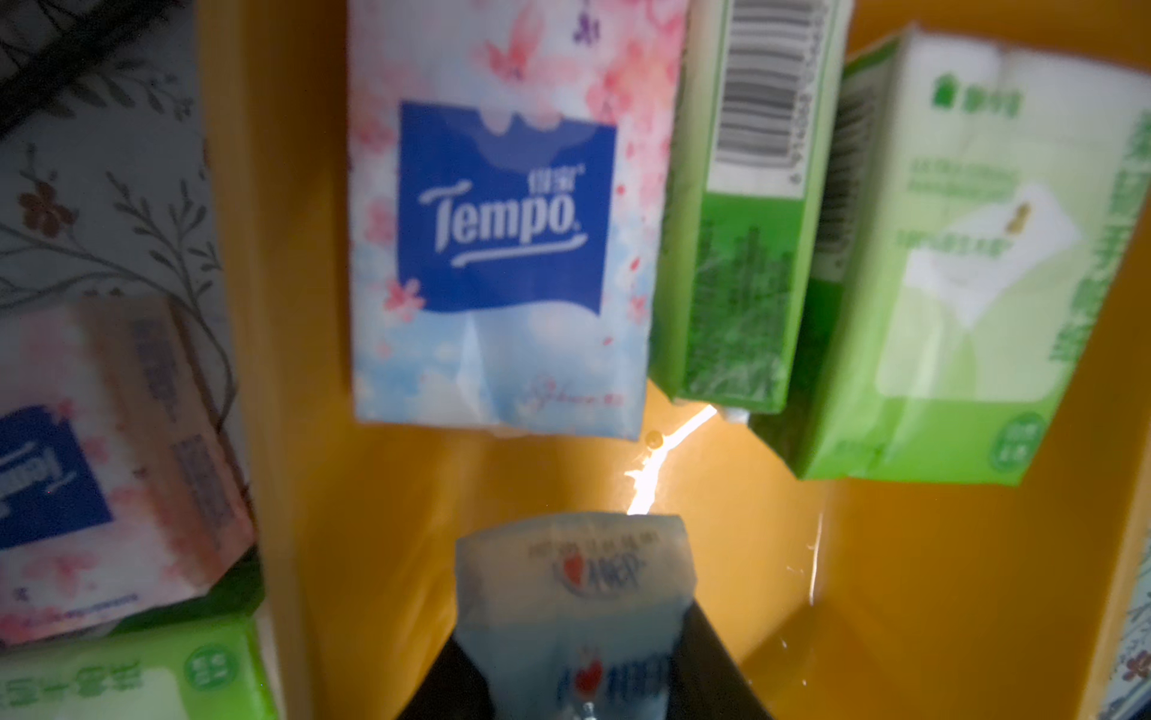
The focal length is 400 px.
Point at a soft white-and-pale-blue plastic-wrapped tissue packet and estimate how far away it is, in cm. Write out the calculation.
Position in the image: (573, 588)
Opposite edges: (458, 616), (683, 616)
Span in the image = 683 - 458 = 225 px
Real span ~ 3.7 cm
Depth = focal length * real span / span in the image = 400 * 3.7 / 225 = 6.6 cm
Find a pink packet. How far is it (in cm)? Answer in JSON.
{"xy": [126, 523], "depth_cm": 9.5}
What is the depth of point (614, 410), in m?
0.065
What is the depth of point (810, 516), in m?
0.137
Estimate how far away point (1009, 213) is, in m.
0.060
